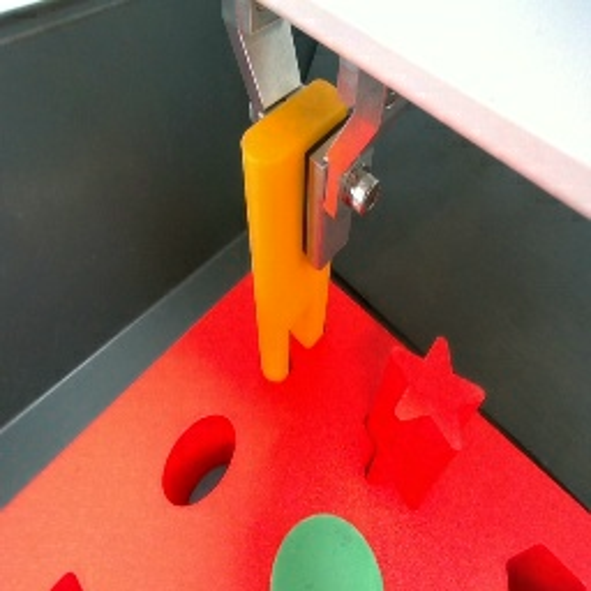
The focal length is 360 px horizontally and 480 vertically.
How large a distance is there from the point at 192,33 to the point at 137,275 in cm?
13.2

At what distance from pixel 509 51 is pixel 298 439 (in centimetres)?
14.5

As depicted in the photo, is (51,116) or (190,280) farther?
(190,280)

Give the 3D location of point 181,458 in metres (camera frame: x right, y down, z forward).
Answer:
(-0.054, 0.061, 0.179)

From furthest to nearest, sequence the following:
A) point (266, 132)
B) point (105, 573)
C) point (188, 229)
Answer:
point (188, 229)
point (105, 573)
point (266, 132)

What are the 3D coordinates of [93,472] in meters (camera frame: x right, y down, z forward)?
(-0.090, 0.061, 0.164)

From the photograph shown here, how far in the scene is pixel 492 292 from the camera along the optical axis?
23.1cm

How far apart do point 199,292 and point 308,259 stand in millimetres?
150

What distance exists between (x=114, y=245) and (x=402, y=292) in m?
0.204

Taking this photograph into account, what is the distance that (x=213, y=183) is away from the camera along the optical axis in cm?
28.6

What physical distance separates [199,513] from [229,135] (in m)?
0.208

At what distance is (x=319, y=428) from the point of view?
0.586 feet

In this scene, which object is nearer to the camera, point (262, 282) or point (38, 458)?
point (262, 282)

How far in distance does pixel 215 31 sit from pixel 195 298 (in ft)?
0.477

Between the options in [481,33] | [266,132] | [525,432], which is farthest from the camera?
[525,432]

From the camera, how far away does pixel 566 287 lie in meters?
0.210

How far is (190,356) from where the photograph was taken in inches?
7.73

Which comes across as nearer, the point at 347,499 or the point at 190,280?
the point at 347,499

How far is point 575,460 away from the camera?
206 mm

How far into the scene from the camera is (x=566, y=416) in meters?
0.209

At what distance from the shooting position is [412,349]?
10.19 inches

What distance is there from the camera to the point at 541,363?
21.6 cm

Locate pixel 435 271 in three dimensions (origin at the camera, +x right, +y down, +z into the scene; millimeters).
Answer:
(102, -13, 250)
